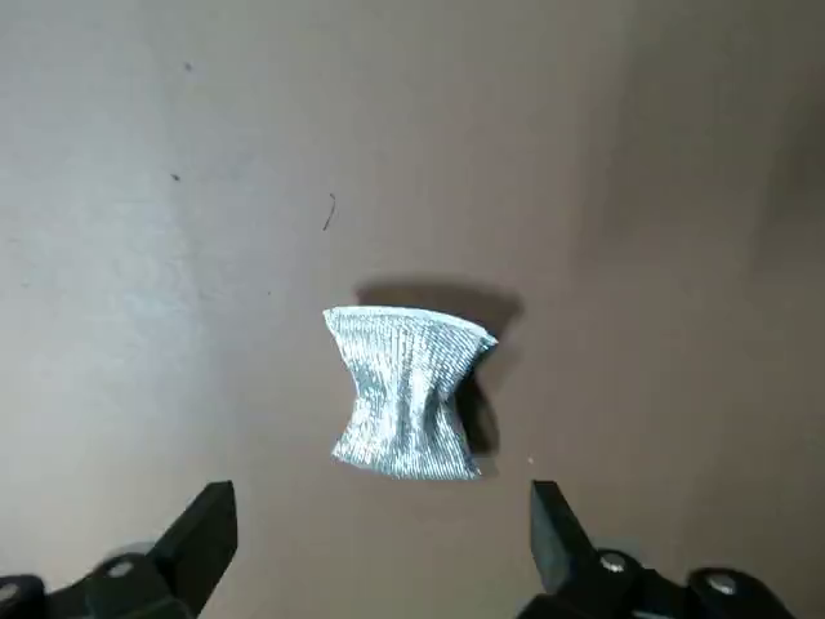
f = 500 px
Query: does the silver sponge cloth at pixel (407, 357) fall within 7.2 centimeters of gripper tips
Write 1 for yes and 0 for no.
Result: 0
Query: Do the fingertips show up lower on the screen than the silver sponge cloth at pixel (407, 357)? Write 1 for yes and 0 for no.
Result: 1
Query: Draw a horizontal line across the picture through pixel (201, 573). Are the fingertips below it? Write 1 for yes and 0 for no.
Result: 0
